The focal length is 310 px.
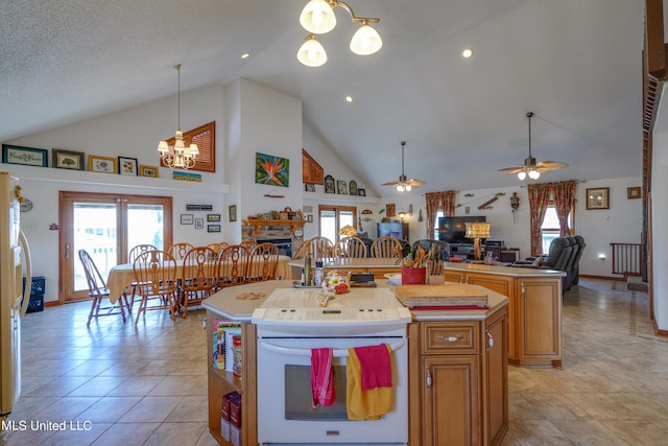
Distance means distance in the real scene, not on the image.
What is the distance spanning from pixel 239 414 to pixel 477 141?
7238 millimetres

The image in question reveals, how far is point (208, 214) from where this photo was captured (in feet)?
22.4

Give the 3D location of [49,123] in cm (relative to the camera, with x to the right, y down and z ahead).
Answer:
(-431, -150, 475)

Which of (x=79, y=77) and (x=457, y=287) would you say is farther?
(x=79, y=77)

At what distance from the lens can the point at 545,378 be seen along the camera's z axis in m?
2.69

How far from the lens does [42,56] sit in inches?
105

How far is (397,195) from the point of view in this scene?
36.0ft

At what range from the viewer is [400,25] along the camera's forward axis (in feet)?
14.9

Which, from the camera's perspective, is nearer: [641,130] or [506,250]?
[641,130]

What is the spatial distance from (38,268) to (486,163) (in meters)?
9.37

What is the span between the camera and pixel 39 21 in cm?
218

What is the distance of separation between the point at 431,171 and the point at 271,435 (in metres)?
8.42

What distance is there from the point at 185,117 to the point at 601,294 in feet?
28.7

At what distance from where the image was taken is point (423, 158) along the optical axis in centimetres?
841

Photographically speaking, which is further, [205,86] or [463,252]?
[463,252]

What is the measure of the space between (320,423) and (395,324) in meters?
0.63

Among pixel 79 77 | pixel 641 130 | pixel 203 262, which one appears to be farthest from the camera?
pixel 641 130

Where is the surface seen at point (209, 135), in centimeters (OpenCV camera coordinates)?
(-273, -192, 685)

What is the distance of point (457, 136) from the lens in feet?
23.6

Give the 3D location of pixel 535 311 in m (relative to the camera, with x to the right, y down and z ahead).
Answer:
(1.81, 0.80, 2.81)

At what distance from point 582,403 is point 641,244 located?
6.08 m

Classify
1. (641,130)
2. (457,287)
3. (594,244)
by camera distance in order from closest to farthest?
(457,287), (641,130), (594,244)

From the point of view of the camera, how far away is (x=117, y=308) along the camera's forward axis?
499cm
